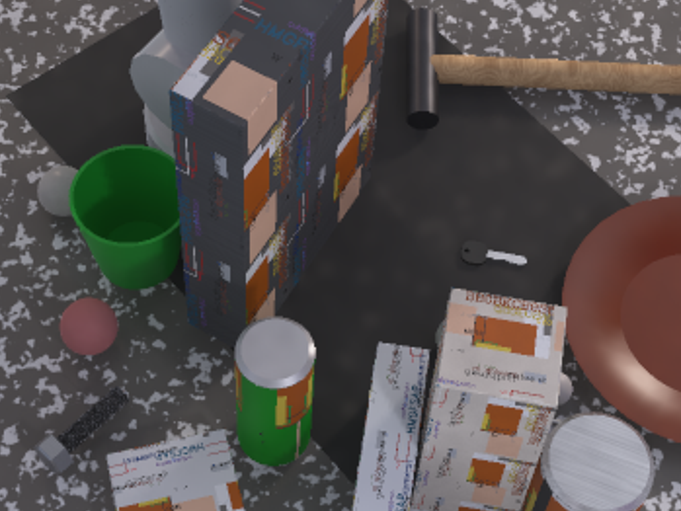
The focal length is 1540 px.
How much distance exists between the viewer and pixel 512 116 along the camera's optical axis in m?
1.29

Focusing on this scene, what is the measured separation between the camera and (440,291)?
1200 mm

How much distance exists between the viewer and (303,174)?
1.07 meters

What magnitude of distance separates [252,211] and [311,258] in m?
0.20

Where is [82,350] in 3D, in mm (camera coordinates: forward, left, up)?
(1134, 189, -69)

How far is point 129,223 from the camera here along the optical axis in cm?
121.5

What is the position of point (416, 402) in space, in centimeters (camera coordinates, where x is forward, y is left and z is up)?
(104.9, -5.2, -10.0)

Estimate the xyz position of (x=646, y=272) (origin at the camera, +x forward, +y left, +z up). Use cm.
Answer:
(121.2, -24.1, -1.3)

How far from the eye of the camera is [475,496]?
1.07 m

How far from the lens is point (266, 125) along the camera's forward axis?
37.44 inches

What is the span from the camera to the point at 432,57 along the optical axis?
1.29 meters

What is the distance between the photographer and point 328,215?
1188mm

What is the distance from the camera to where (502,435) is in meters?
0.98

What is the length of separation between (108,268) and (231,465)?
7.19 inches
